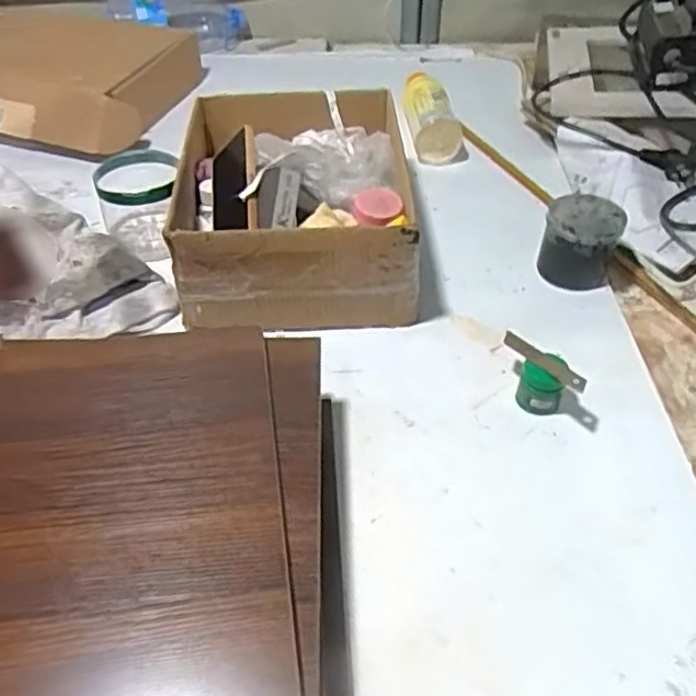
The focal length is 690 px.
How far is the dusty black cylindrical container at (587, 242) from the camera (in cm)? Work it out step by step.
Edge pixels: (592, 194), (568, 290)
Actual span ~ 11.5 cm
Span in the image = sqrt((592 - 568)**2 + (290 - 194)**2) = 99 px
Depth = focal length * actual span / span in the image = 690 * 11.5 / 99 = 80.2 cm
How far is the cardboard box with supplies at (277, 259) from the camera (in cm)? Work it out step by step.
Edge pixels: (164, 224), (420, 224)
Actual span ~ 29.9 cm
Span in the image = 420 - 164 = 256 px
Depth = focal length * actual span / span in the image = 690 * 29.9 / 256 = 80.6 cm
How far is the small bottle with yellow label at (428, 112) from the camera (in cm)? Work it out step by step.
Edge pixels: (419, 71), (444, 164)
Actual span ~ 14.0 cm
Span in the image = sqrt((444 - 419)**2 + (164 - 71)**2) = 96 px
Depth = focal length * actual span / span in the image = 690 * 14.0 / 96 = 100.6 cm
